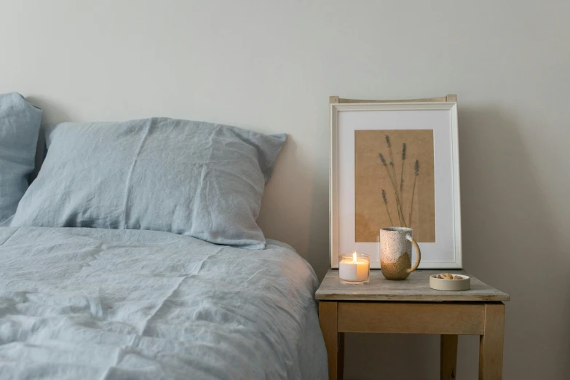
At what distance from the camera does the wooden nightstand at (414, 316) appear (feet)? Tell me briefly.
Maybe 5.8 feet.
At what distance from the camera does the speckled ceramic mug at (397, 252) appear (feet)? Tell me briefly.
Maybe 6.1 feet.
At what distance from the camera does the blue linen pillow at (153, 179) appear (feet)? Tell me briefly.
Maybe 6.5 feet.
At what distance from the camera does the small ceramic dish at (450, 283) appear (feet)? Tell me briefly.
Maybe 5.8 feet.
